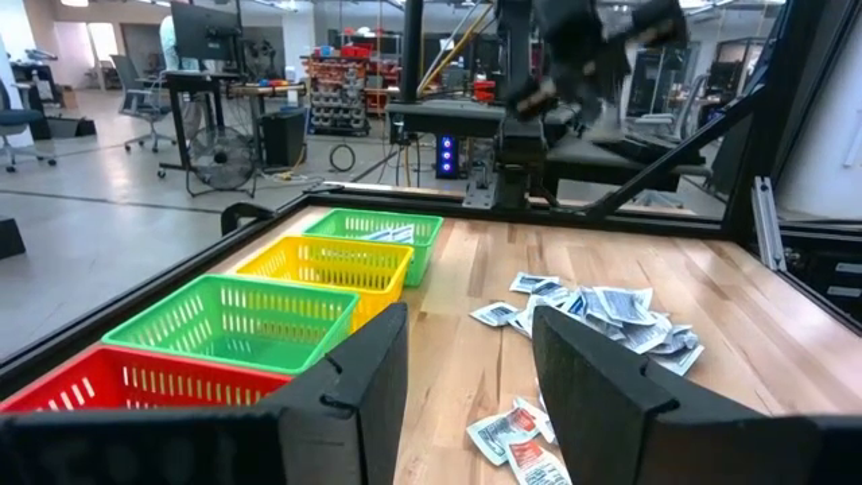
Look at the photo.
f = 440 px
Prompt: In which lateral direction, left or right, does the green basket at column 264, row 325 sit relative to the gripper? Use a full sentence.
Response: With the gripper as reference, the green basket at column 264, row 325 sits to the left.

Prompt: How far past the fingertips, in the pointing direction, is the green basket at column 264, row 325? Use a full sentence.
Response: The fingertips would draw even with the green basket at column 264, row 325 after a forward move of 9.9 in.

Prompt: Looking at the wrist camera feed, what's the up/down separation between the green basket at column 264, row 325 and the gripper's pointing line? Use a full sentence.
Response: According to the wrist camera, the green basket at column 264, row 325 sits relative to the claw's center line at 5.8 in down.

